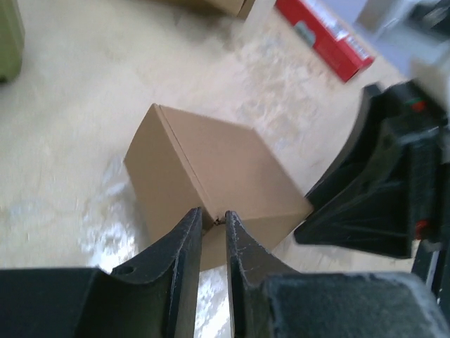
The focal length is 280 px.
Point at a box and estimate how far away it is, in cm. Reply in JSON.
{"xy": [188, 160], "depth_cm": 17.3}
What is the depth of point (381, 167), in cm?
15.5
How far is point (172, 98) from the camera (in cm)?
31.7
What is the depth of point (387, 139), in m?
0.147
